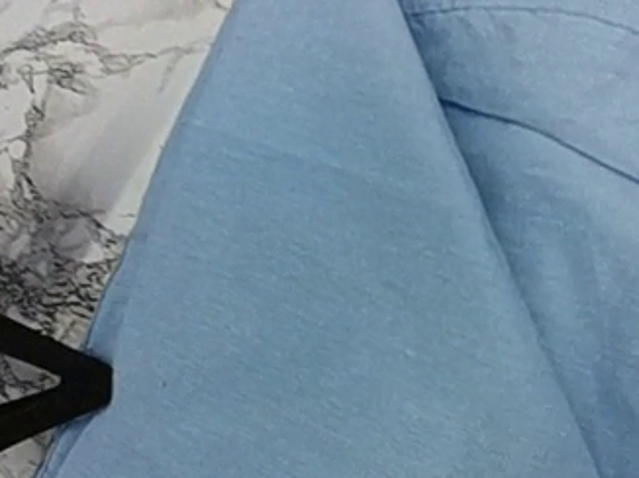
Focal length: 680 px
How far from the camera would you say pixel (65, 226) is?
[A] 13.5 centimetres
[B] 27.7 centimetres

[B] 27.7 centimetres

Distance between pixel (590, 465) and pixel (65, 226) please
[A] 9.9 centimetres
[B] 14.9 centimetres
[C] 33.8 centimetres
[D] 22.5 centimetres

[D] 22.5 centimetres

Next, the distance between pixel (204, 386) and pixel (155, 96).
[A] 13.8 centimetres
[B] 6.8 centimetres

[A] 13.8 centimetres

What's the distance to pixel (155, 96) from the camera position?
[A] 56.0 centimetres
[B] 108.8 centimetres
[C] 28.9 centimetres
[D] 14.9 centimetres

[C] 28.9 centimetres

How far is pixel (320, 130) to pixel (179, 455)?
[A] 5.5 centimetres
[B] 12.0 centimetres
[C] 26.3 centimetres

[B] 12.0 centimetres

